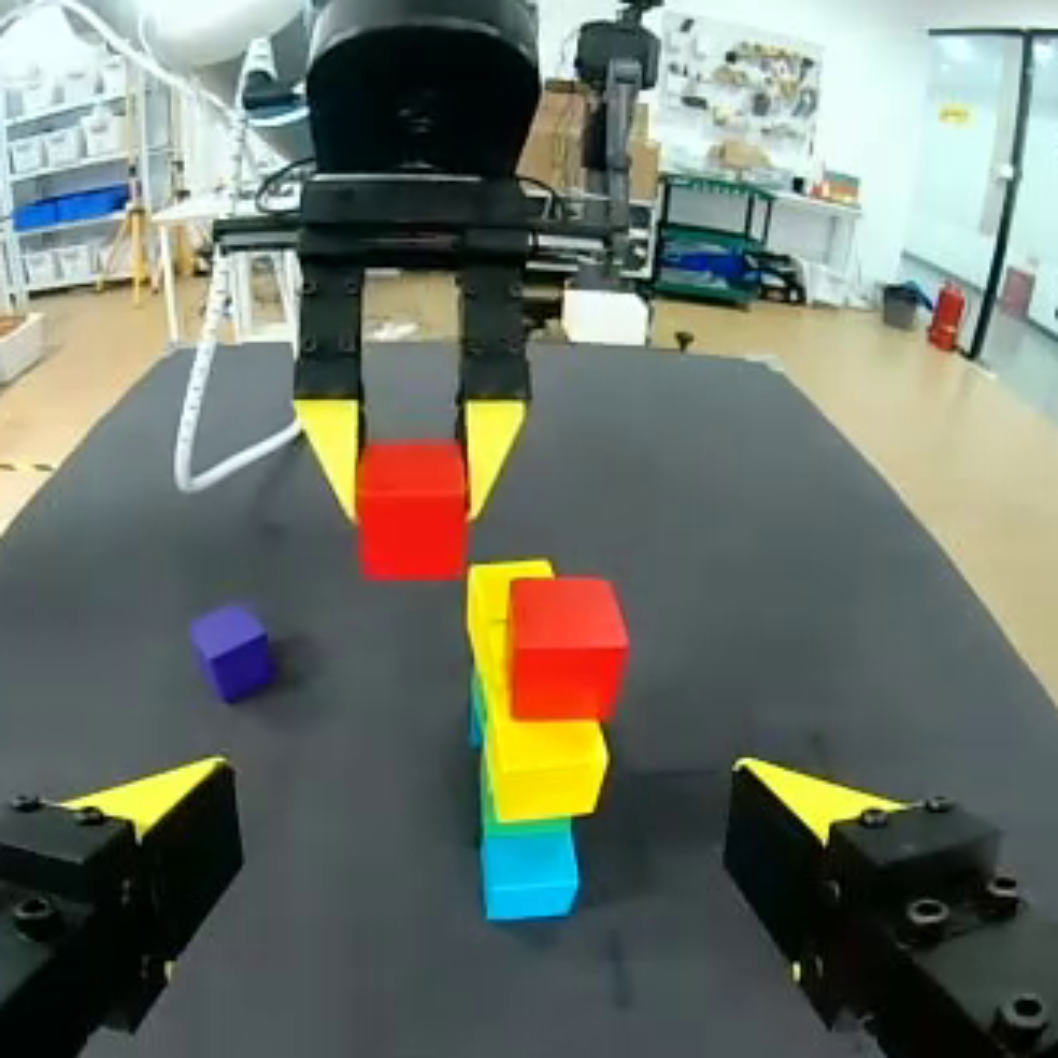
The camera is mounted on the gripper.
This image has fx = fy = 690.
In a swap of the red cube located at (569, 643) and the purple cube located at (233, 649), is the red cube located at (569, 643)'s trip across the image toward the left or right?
Left
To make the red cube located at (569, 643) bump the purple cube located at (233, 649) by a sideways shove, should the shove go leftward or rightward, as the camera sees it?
Leftward
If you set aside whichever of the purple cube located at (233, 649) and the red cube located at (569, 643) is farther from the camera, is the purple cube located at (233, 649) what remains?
No
